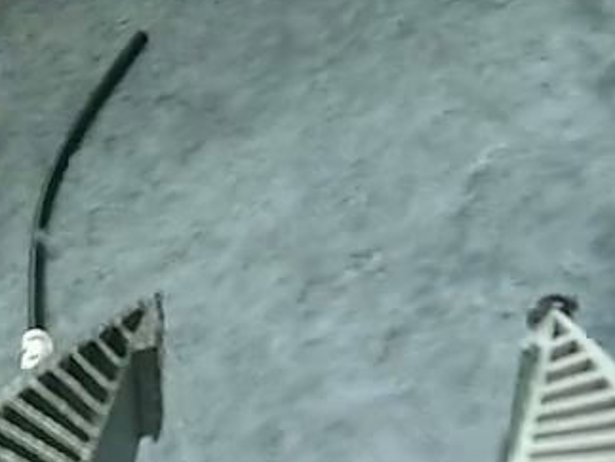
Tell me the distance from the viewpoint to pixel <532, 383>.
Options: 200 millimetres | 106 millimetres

106 millimetres

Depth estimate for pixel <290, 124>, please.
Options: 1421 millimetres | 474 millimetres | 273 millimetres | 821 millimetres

273 millimetres

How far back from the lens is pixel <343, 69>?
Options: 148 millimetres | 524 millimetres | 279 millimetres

279 millimetres

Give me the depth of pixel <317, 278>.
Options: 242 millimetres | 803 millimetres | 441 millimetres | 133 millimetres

242 millimetres

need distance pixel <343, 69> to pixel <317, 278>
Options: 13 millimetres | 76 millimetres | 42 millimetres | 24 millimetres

76 millimetres

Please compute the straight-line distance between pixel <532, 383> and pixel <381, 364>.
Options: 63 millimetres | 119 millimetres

119 millimetres

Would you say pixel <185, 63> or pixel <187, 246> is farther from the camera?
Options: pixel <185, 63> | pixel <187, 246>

pixel <185, 63>

